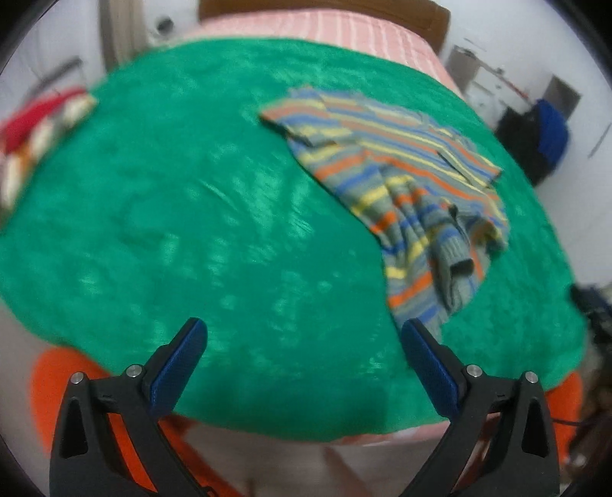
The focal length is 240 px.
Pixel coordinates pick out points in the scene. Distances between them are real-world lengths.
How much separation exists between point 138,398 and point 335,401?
0.495 ft

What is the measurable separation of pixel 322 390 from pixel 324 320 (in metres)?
0.057

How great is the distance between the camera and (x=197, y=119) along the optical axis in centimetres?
27.6

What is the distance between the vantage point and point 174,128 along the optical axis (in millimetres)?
261

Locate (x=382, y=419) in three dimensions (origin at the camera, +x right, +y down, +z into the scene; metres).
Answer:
(0.066, 0.141, 0.159)

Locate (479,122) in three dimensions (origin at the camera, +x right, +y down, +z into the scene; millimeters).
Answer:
(594, -450, 547)

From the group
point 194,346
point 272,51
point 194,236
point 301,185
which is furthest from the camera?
point 272,51

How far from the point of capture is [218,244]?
189mm

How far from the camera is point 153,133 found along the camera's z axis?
251 millimetres

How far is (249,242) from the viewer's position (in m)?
0.195

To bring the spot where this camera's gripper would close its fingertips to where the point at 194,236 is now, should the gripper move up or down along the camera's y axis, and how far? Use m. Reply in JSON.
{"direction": "up", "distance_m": 0.051}

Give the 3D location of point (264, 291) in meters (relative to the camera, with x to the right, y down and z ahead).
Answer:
(-0.032, 0.029, 0.183)

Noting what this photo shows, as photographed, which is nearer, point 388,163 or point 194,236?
point 194,236

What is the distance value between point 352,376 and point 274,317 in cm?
7.9

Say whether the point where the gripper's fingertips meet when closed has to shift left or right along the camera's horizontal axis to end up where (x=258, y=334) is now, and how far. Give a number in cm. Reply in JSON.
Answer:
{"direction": "left", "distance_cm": 3.5}

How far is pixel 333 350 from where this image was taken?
17.5cm

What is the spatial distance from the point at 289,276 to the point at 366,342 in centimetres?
8.5

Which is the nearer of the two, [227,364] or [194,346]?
[194,346]

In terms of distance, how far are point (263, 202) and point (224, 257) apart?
0.216ft

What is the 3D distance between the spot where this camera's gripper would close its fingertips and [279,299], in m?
0.057

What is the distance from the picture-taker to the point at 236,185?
0.222 m

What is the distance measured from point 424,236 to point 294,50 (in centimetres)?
73.7

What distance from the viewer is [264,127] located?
0.281m

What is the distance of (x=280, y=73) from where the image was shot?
0.405 m

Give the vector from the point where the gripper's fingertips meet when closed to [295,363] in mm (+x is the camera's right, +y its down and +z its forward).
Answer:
(-7, 47, 36)

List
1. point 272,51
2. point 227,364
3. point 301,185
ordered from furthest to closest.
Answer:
point 272,51 > point 301,185 > point 227,364

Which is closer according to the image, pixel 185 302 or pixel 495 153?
pixel 185 302
